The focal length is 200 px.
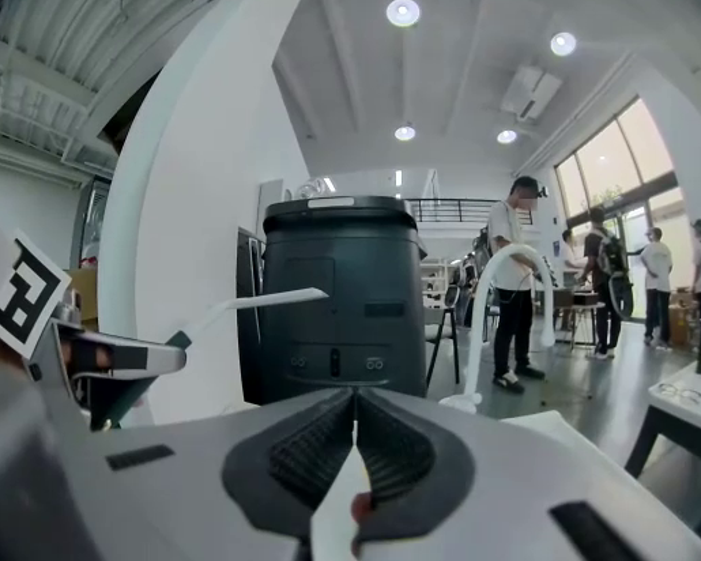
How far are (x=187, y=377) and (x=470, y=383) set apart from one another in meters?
0.467

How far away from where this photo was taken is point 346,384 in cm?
56.4

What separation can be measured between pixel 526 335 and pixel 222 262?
195.2cm

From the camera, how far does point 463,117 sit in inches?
152.57

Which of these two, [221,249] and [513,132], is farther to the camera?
[513,132]

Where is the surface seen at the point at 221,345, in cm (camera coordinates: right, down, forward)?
(-28.3, 14.0, 39.8)

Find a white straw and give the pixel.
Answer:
(279, 297)

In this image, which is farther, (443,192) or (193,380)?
(443,192)

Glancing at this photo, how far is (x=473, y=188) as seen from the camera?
5.028 metres

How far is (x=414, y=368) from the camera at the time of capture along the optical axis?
0.574m

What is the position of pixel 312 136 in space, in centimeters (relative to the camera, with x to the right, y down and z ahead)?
(-111.1, -410.3, 517.6)

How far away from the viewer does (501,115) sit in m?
3.416

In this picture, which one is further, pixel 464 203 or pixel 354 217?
pixel 464 203

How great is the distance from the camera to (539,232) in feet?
14.376

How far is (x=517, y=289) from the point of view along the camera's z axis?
3.920 ft

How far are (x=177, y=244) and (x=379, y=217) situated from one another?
49.3 cm

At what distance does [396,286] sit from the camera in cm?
58.0

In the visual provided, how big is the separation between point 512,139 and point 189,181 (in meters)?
6.845
